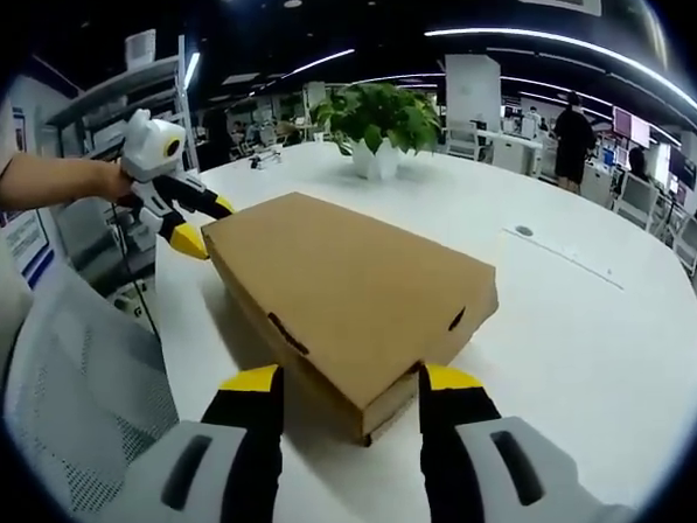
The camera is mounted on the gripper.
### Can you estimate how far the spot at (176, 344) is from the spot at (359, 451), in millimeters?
The distance is about 242 millimeters.

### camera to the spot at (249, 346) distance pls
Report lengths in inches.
9.5 inches.

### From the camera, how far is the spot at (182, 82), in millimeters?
Looks like 1374 millimeters.

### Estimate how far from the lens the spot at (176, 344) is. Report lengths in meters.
It's 0.238 meters away.

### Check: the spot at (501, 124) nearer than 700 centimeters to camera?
Yes

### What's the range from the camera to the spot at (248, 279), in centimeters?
Estimated at 16.4 centimeters.

